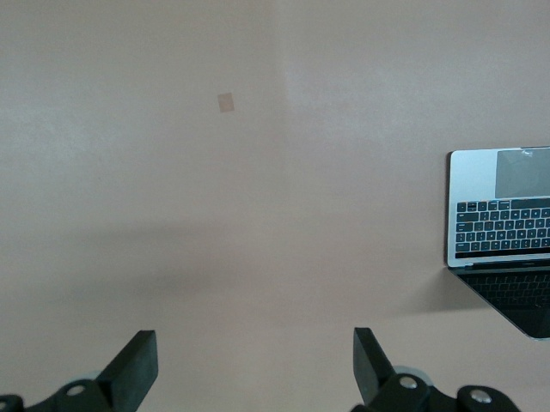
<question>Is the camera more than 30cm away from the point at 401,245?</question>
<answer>yes</answer>
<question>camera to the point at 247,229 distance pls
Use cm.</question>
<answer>about 59.0cm</answer>
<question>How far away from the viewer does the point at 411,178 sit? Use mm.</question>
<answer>about 584mm</answer>
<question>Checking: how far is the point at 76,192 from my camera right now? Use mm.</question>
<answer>about 572mm</answer>
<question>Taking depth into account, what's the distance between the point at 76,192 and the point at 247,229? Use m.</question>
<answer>about 0.302m</answer>
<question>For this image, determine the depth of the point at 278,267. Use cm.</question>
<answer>about 60.1cm</answer>
